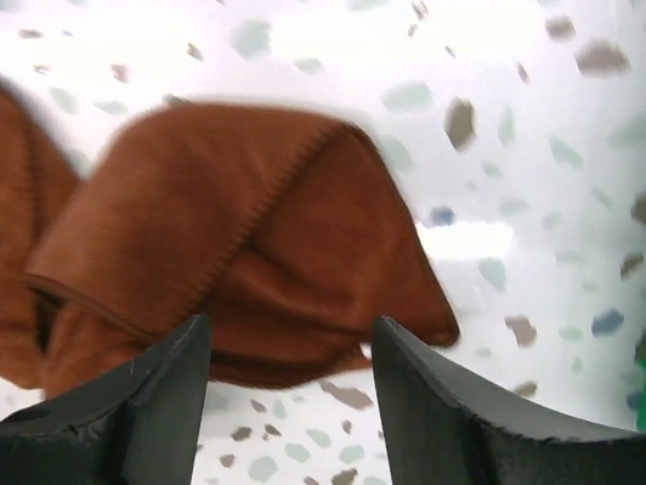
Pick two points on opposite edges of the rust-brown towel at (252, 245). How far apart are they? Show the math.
Physical size ≈ 17.0 cm
Edge pixels: (37, 251), (418, 241)
Size in the image = √((418 - 37)² + (251 - 241)²) = 381 px
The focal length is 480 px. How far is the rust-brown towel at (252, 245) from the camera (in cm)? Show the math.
Distance = focal length · physical size / size in the image = 480 · 17.0 / 381 = 21.4 cm
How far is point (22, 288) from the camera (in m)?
0.26
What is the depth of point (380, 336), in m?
0.13
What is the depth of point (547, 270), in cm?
23.0
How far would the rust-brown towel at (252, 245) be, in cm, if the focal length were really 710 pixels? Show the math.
Distance = focal length · physical size / size in the image = 710 · 17.0 / 381 = 31.7 cm
